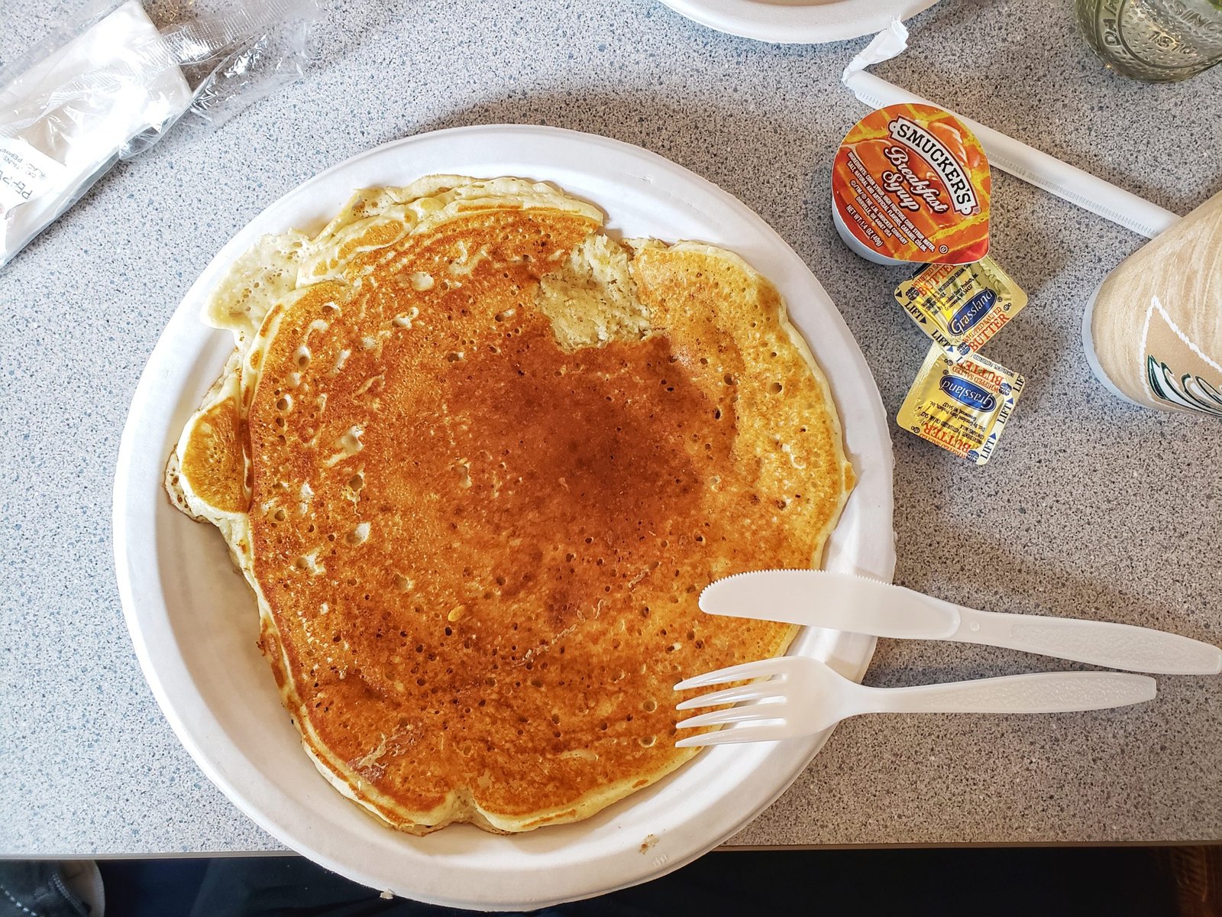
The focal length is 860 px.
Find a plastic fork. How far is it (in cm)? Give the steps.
Position in the image: (843, 697)
Opposite edges: (678, 704), (1152, 690)
Span in pixels = sqrt((1152 - 678)^2 + (704 - 690)^2) = 474 px
Actual span ≈ 15.3 cm
Distance from the camera = focal length * actual span / span in pixels = 860 * 15.3 / 474 = 27.8 cm
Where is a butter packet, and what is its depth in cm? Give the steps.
Position in the image: (961, 303)
Opposite edges: (896, 301), (1026, 301)
Span in pixels = 1026 - 896 = 130 px
Actual span ≈ 4.5 cm
Distance from the camera = focal length * actual span / span in pixels = 860 * 4.5 / 130 = 29.8 cm
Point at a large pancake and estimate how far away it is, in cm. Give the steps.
Position in the image: (502, 489)
Opposite edges: (473, 822), (531, 186)
Span in pixels = sqrt((531 - 473)^2 + (822 - 186)^2) = 639 px
Actual span ≈ 20.9 cm
Distance from the camera = focal length * actual span / span in pixels = 860 * 20.9 / 639 = 28.1 cm
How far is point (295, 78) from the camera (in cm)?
31.0
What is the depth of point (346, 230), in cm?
28.1
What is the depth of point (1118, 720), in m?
0.315
